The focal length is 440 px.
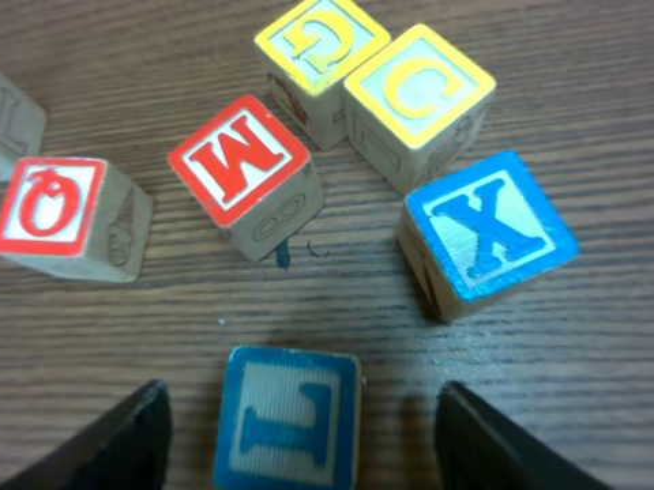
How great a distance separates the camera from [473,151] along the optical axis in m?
0.14

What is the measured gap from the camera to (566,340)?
0.12 m

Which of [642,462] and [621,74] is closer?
[642,462]

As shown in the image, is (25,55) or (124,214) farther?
(25,55)

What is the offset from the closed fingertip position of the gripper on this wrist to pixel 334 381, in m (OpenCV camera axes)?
(0.007, -0.005, 0.001)

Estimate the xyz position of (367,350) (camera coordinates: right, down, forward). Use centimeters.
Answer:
(1.1, 3.0, 12.8)

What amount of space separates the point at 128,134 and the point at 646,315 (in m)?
0.18

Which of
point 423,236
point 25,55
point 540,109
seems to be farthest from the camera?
point 25,55

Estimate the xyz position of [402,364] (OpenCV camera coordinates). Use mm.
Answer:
(21, 34, 126)

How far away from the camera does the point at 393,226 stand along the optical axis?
13.9 cm

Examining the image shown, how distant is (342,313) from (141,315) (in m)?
0.06

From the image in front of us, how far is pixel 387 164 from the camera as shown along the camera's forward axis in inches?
5.17

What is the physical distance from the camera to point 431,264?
0.11 meters

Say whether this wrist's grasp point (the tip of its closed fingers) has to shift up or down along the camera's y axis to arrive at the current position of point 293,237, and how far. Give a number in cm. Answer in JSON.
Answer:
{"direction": "up", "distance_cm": 3.7}

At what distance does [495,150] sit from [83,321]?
14.4 cm

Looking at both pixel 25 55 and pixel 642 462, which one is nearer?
pixel 642 462

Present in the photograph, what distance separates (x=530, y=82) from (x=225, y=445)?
0.472 feet

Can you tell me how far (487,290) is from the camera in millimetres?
99

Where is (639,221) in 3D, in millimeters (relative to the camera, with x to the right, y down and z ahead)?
(91, -7, 133)

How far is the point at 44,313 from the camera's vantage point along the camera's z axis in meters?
0.14

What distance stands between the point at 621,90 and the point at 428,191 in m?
0.09

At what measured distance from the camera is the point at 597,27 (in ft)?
0.51

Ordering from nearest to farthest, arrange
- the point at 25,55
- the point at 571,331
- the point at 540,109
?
the point at 571,331
the point at 540,109
the point at 25,55

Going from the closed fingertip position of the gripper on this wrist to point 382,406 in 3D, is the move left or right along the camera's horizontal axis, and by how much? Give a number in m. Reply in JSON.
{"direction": "right", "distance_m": 0.021}

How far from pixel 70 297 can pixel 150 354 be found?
36mm

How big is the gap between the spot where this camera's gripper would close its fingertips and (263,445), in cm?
1.1

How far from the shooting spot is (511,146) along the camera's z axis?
0.471ft
